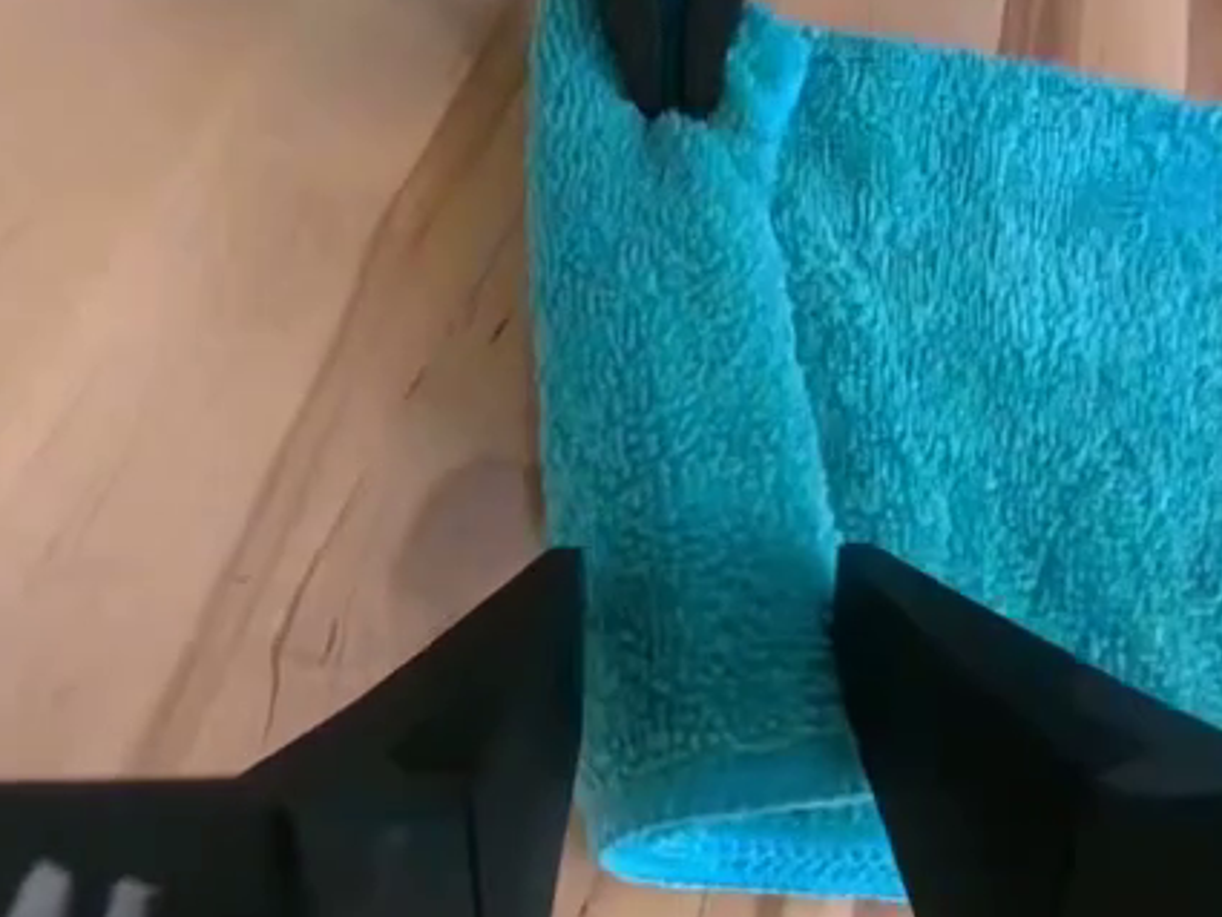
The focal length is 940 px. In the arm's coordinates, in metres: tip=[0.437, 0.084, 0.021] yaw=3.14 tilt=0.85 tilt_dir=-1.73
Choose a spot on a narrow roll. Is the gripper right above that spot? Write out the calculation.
Narrow roll: at (677, 452)
Spot straight below the gripper: (707, 589)
Error right in the image: about -0.003 m
Error up in the image: about 0.018 m
Image right, in the arm's axes = (cos(yaw), sin(yaw)) = (cos(3.14), sin(3.14)) = (-1.000, 0.002)
Image up, in the arm's axes = (-sin(yaw), cos(yaw)) = (-0.002, -1.000)
Move = error right * image right + error up * image up = -0.003 * (-1.000, 0.002) + 0.018 * (-0.002, -1.000) = (0.003, -0.018) m
New position = tip + move = (0.437, 0.084) + (0.003, -0.018) = (0.440, 0.066) m
Length of the move = sqrt(0.003^2 + (-0.018)^2) = 0.018 m
Lined up (within 0.02 m)? 0.018 < 0.02, so yes
